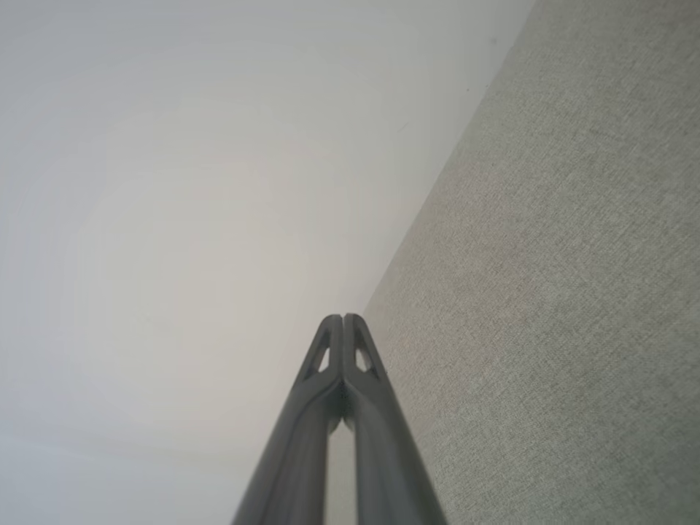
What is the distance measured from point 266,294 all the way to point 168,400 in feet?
1.23

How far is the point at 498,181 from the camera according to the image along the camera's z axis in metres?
0.27

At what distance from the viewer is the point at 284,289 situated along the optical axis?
2.040ft

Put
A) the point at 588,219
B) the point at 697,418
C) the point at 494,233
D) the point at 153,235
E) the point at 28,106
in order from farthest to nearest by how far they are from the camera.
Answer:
the point at 153,235, the point at 28,106, the point at 494,233, the point at 588,219, the point at 697,418

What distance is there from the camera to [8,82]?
1.423 feet

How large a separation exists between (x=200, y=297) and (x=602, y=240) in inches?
23.67

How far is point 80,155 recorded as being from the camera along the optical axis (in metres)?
0.50

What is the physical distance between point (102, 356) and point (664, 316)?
826 mm

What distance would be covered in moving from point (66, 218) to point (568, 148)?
0.66m

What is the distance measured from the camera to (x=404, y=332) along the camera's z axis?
1.093 ft

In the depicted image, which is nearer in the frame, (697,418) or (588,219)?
(697,418)

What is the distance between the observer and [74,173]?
1.668ft

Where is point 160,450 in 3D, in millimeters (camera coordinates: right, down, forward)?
(-456, 454, 842)

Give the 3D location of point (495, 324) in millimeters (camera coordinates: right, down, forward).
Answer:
(88, 38, 221)

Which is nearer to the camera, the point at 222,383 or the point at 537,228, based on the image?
the point at 537,228

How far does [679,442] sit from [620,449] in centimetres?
2.2

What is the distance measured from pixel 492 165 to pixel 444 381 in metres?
0.17

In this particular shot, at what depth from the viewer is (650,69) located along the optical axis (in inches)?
6.82

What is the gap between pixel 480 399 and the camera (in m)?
0.21

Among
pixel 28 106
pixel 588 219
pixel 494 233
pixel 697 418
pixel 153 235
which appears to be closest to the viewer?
pixel 697 418

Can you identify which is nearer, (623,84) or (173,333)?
(623,84)

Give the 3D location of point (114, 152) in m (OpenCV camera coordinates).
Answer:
(-0.343, -0.161, 0.506)

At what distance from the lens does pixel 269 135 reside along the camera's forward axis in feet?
1.74
